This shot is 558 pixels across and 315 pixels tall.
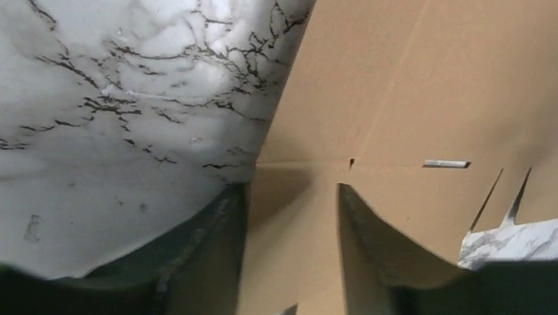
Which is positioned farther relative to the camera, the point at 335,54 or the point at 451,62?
the point at 451,62

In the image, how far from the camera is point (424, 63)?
0.575 feet

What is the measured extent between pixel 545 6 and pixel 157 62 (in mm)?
219

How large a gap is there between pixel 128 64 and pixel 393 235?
80 mm

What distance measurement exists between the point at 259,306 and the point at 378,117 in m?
0.098

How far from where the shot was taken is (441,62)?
7.21 inches

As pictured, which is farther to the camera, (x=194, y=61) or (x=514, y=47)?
(x=514, y=47)

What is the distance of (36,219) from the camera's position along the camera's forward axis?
0.118 metres

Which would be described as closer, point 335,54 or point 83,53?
point 83,53

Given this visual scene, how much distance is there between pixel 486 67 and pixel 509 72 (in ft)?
0.101

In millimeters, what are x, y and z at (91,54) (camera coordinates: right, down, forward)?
(-46, -26, 104)

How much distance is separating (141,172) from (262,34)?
0.185 ft

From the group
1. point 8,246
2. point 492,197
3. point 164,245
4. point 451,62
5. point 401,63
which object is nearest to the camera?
point 164,245

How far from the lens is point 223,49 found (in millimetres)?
124

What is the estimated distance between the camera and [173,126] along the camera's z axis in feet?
0.417

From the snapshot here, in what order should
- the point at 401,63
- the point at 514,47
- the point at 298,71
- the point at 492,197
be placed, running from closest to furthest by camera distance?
the point at 298,71 < the point at 401,63 < the point at 514,47 < the point at 492,197

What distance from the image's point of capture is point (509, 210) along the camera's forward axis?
1.161 feet

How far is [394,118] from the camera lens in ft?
0.594

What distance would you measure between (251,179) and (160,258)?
7.1 centimetres

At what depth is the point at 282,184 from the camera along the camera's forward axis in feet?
0.517

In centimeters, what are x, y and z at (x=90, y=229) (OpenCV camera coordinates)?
(-5.6, 2.1, 12.8)

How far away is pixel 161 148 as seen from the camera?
12.8cm

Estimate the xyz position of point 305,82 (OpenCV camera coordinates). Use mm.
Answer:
(9, -26, 141)
